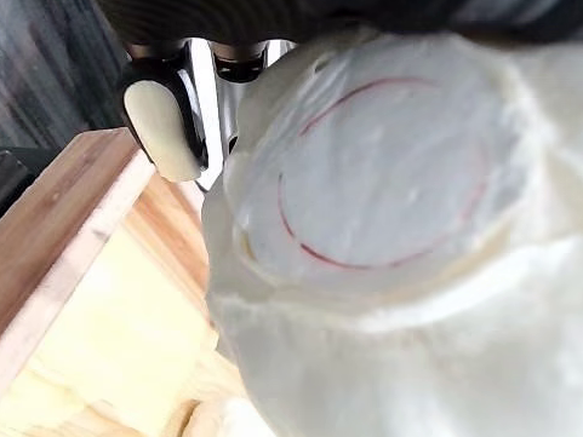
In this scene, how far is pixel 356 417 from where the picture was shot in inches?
2.31

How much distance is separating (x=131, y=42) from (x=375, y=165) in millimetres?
59

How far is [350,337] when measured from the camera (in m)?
0.060

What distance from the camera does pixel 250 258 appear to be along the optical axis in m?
0.074

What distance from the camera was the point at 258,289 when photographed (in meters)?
0.071

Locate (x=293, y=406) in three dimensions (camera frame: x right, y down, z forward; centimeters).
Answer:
(0.1, 3.5, 6.5)

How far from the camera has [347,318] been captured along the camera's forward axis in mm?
60

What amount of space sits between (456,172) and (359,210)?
0.052ft

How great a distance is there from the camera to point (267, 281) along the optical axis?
0.070m

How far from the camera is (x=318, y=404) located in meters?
0.062

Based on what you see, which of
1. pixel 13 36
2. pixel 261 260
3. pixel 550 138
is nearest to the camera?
pixel 550 138

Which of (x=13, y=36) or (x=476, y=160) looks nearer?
(x=476, y=160)

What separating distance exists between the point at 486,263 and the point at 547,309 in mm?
10

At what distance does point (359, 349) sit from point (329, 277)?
1.3cm

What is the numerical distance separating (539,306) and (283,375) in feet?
0.141

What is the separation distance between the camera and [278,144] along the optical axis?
0.231ft

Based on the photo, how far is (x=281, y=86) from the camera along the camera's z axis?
2.84 inches

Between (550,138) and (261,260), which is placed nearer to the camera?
(550,138)

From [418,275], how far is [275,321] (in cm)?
2.7

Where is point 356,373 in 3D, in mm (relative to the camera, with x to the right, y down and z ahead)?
(11, 26, 59)

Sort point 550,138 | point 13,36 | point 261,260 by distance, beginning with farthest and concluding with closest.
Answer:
point 13,36, point 261,260, point 550,138

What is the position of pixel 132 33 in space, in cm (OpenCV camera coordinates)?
(-3.2, -3.7, 7.7)

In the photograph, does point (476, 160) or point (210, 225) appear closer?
point (476, 160)
